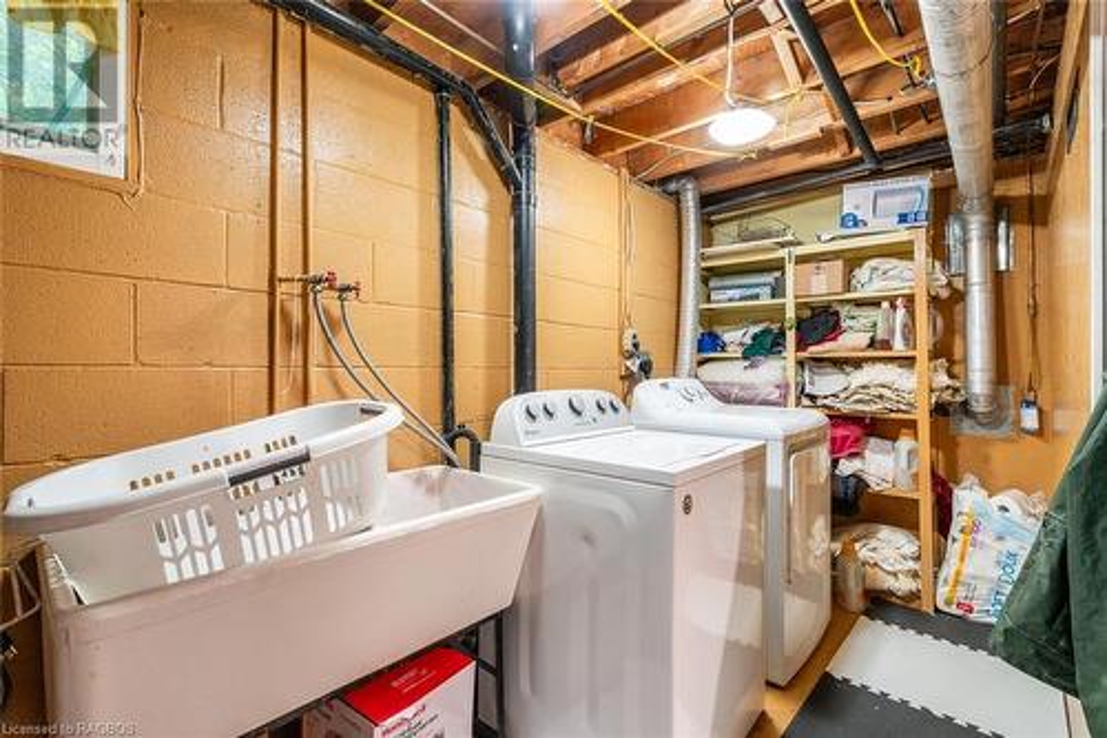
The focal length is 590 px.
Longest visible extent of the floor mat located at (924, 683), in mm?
664 mm
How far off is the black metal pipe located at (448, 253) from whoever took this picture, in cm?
164.6 cm
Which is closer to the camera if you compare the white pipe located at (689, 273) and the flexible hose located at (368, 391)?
the flexible hose
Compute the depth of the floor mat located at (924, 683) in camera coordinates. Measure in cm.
165.5 cm
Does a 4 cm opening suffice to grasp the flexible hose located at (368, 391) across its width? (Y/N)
Y
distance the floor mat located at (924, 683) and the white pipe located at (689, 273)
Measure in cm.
164.4 cm
